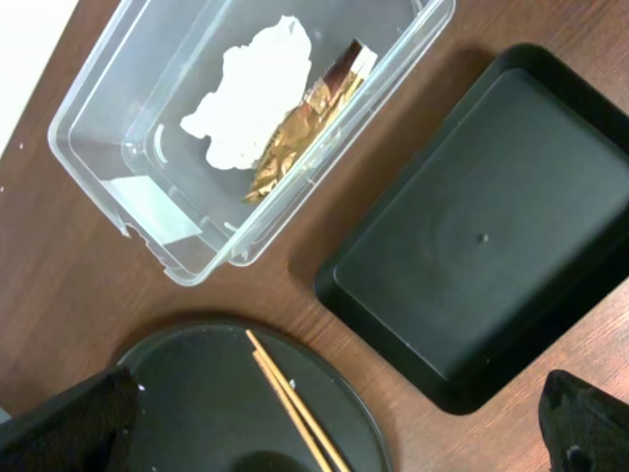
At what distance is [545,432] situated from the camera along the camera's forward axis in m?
0.090

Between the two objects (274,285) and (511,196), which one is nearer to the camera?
(511,196)

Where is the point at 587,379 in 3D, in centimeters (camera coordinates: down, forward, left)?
(13.1, 37.2, -24.9)

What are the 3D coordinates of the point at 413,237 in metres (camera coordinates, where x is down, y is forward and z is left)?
(0.002, 0.395, -0.093)

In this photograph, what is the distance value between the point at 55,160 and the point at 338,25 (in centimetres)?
35.7

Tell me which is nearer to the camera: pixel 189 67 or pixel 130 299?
pixel 189 67

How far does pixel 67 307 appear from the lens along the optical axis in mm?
531

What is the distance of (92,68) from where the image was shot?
0.343 m

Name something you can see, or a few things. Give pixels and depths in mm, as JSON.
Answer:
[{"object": "tub", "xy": [130, 144], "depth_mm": 447}, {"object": "napkin", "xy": [248, 85], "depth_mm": 362}, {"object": "black bin", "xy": [511, 249], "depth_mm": 372}]

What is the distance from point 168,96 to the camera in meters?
0.439

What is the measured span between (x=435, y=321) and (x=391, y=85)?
0.731 ft

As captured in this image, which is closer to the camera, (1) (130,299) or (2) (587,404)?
(2) (587,404)

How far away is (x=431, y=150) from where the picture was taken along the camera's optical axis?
0.373 meters

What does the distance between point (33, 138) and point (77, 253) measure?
5.60 inches

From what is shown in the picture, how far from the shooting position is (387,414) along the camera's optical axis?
43.3 cm

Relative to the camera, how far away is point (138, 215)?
1.217 ft

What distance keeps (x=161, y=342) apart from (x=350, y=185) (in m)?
0.280

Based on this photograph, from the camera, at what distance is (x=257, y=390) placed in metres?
0.467
